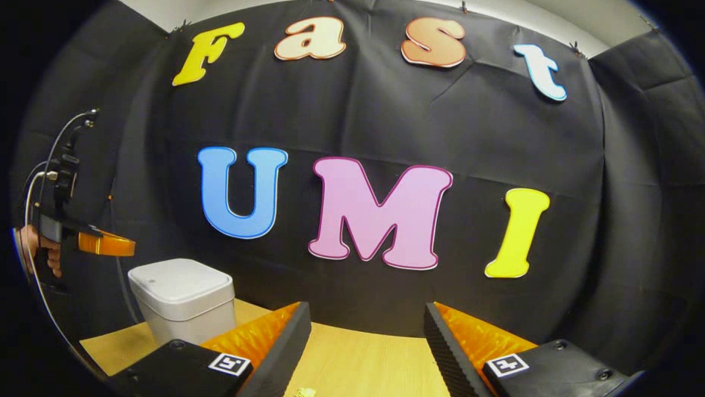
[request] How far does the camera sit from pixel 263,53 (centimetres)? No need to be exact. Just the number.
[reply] 67
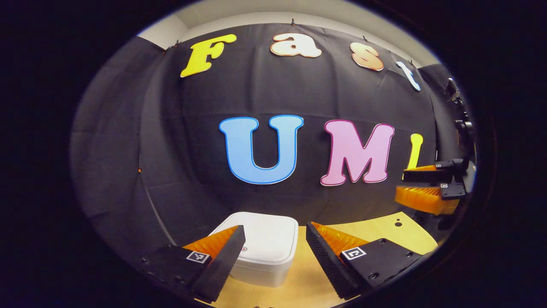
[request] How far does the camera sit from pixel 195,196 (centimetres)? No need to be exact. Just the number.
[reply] 64
